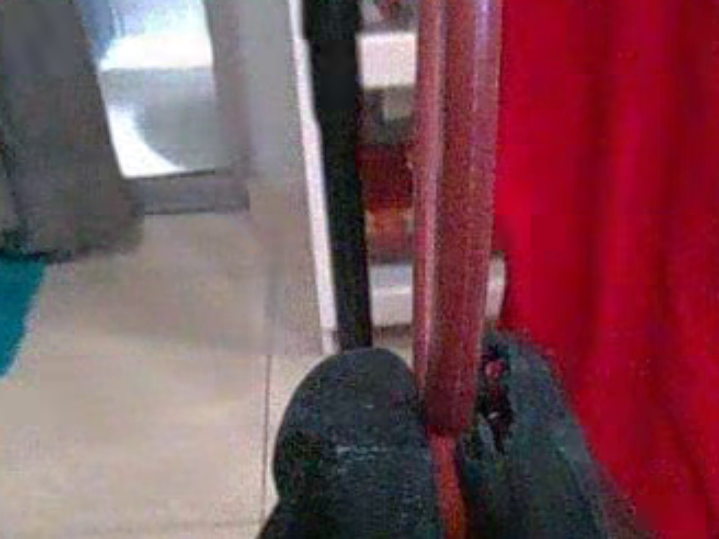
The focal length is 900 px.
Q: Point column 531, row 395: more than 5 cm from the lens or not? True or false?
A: True.
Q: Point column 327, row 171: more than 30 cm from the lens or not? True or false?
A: True.
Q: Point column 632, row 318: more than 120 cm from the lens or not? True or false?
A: False.
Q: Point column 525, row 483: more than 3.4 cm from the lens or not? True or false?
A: True.
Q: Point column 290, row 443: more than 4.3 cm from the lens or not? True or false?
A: True.
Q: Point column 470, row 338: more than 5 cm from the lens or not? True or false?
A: True.
